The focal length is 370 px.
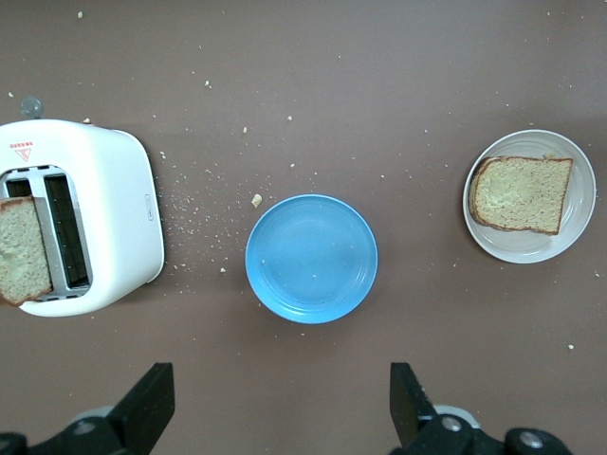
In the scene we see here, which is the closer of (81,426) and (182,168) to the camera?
(81,426)

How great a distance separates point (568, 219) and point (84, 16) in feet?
2.54

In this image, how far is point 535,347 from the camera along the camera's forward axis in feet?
1.96

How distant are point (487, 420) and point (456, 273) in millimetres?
265

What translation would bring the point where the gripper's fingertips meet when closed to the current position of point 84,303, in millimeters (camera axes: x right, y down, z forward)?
(-242, 20, 250)

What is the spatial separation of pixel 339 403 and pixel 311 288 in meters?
0.21

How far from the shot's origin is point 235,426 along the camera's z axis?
616 millimetres

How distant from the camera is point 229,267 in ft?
1.89

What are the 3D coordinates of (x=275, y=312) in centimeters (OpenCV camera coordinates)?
(-4.8, 12.4, 56.3)

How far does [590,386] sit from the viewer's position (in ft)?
2.00

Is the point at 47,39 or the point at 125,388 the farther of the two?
the point at 125,388

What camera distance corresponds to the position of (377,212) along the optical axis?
566 millimetres

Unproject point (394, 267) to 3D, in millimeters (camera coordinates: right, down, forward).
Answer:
(137, 57, 578)

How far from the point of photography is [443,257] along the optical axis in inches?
22.69

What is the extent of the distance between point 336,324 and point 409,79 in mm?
392

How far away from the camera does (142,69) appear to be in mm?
533

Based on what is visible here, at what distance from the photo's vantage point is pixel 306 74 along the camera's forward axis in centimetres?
53.6

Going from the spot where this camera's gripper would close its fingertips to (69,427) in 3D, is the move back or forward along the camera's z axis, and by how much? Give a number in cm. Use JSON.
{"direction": "back", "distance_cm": 6.1}

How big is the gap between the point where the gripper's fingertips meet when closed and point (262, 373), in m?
0.47

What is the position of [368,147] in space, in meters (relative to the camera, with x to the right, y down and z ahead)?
(0.093, -0.127, 0.552)

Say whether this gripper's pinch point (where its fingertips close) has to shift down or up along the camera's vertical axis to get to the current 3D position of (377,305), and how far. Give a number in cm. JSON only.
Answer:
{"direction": "down", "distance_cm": 5.6}

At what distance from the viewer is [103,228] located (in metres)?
0.41

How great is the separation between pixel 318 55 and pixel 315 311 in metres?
0.38

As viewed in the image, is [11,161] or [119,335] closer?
[11,161]

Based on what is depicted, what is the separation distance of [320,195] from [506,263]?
316 millimetres

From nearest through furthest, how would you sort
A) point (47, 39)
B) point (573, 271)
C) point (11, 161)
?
point (11, 161) → point (47, 39) → point (573, 271)

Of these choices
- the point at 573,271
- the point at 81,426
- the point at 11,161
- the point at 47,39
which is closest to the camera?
the point at 81,426
